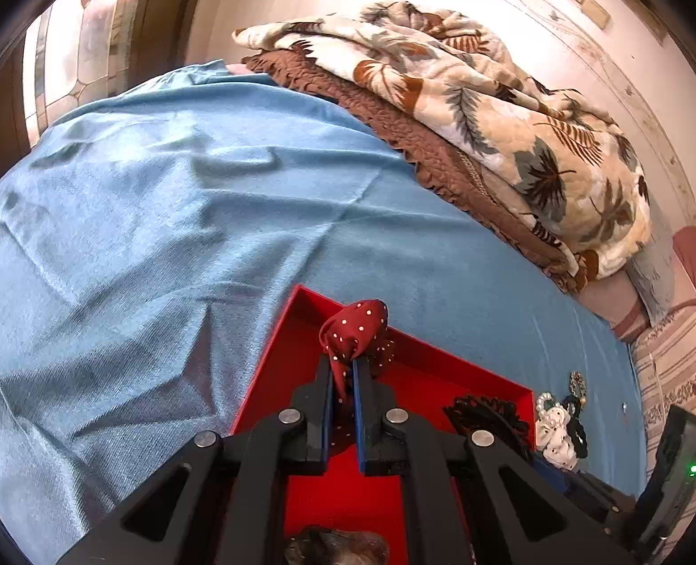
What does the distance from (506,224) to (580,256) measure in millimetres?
227

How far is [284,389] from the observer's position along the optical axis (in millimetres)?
158

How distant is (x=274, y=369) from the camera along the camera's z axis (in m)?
0.162

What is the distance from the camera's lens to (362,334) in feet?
0.385

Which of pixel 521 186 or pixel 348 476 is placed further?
pixel 521 186

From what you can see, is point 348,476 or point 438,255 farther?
point 438,255

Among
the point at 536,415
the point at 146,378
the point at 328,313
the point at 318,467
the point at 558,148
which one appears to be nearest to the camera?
the point at 318,467

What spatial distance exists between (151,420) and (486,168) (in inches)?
19.70

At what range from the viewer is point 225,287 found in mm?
182

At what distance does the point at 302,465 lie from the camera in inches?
2.55

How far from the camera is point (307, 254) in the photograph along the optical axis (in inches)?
9.07

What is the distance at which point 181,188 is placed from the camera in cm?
20.1

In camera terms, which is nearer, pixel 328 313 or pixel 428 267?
pixel 328 313

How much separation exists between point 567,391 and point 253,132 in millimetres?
571

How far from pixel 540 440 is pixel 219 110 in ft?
1.953

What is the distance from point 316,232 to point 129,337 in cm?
18.0

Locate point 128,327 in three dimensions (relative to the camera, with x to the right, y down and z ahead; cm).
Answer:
(-14.2, 2.8, 13.4)

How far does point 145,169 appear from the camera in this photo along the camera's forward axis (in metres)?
0.194

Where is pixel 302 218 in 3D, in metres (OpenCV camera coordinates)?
(-0.043, -0.060, 0.251)

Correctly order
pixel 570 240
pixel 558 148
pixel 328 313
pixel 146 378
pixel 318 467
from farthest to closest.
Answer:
pixel 570 240, pixel 558 148, pixel 328 313, pixel 146 378, pixel 318 467

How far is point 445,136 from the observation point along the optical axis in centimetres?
36.6

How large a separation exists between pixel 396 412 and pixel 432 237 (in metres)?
0.285

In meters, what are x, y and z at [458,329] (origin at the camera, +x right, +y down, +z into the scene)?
(0.111, 0.047, 0.258)
